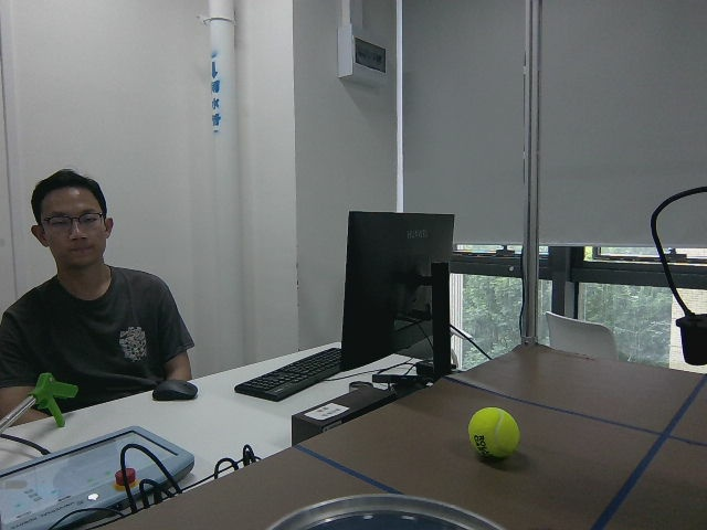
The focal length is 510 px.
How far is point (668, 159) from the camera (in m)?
2.041
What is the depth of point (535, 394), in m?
0.961
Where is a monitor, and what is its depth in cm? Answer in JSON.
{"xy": [393, 315], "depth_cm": 113.5}
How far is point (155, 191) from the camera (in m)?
2.419
